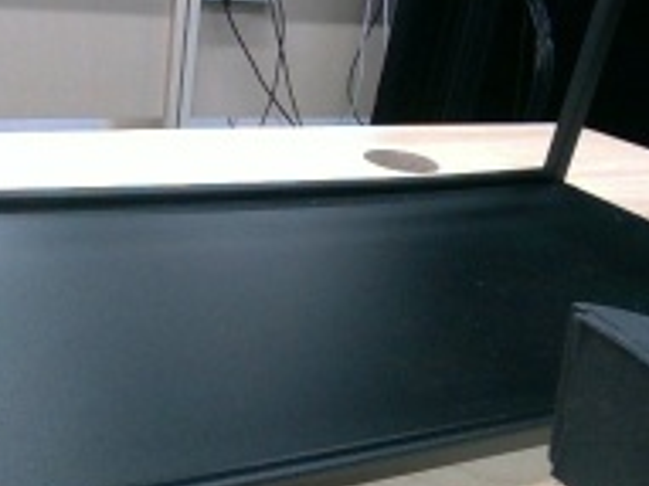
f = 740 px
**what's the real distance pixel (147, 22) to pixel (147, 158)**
110.8cm

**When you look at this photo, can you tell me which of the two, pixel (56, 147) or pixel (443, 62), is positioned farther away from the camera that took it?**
pixel (443, 62)

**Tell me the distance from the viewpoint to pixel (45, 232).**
26.0cm

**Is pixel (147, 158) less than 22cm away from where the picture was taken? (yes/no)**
no

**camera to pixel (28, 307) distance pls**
21.5cm

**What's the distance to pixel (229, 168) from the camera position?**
38.7cm

